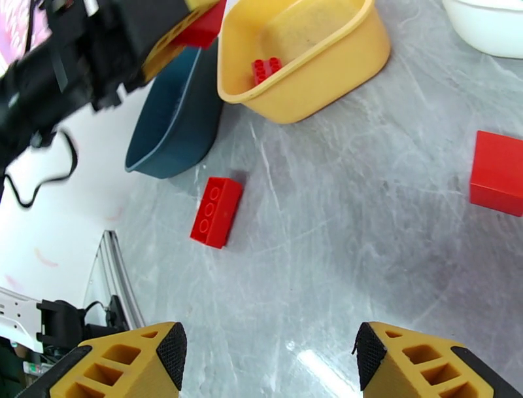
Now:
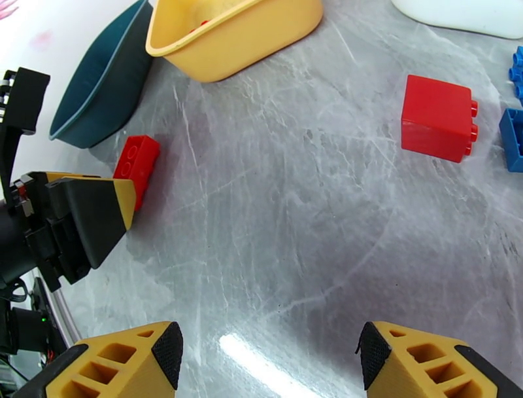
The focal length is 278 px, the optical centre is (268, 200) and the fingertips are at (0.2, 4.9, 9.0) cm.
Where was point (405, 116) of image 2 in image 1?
[474, 177]
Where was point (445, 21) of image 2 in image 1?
[508, 51]
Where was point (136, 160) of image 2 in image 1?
[219, 202]
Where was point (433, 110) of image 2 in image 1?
[498, 171]
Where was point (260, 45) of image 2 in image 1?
[333, 87]
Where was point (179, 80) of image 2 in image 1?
[256, 117]
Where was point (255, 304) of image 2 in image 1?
[329, 343]
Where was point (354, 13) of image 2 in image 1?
[420, 44]
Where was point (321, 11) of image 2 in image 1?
[389, 46]
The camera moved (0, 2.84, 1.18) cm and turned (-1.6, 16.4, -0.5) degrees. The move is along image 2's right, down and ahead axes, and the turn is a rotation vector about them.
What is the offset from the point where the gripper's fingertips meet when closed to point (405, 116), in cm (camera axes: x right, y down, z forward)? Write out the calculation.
Match in image 1: (474, 177)
Lens distortion: too large to triangulate
Depth ≈ 11.8 cm
Right of the camera ≈ 6.7 cm
Down from the camera ≈ -4.1 cm
Offset = (right, down, depth) - fingertips = (6.7, -4.1, 11.8) - (0.2, 4.9, 9.0) = (6.5, -9.0, 2.8) cm
Between the fingers? no
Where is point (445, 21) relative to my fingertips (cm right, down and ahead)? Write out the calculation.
Match in image 1: (508, 51)
Lens distortion: too large to triangulate
Depth ≈ 13.8 cm
Right of the camera ≈ 13.6 cm
Down from the camera ≈ -13.7 cm
Offset = (right, down, depth) - fingertips = (13.6, -13.7, 13.8) - (0.2, 4.9, 9.0) = (13.4, -18.6, 4.8) cm
Between the fingers? no
